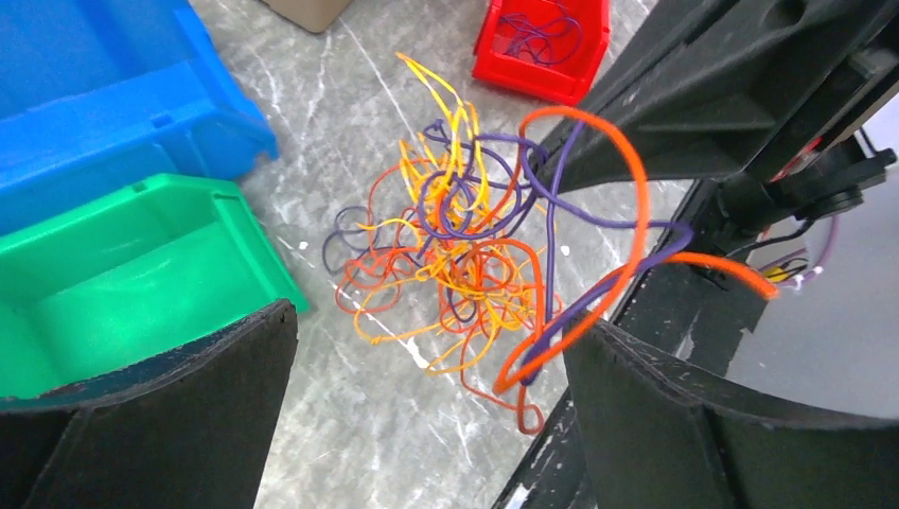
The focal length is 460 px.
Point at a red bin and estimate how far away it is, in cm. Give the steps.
Pixel: (553, 79)
Edge pixels: (483, 22), (602, 57)
Size in pixels = √((602 - 483)² + (57 - 22)²) = 124 px
Real size ≈ 12.2 cm
Distance = focal length · real size / size in pixels = 460 · 12.2 / 124 = 45.3 cm
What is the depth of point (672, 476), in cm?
7.3
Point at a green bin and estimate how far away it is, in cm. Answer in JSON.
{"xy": [144, 269], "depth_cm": 35.2}
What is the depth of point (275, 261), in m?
0.345
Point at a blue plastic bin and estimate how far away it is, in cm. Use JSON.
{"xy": [126, 108], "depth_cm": 38.9}
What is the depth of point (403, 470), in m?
0.351
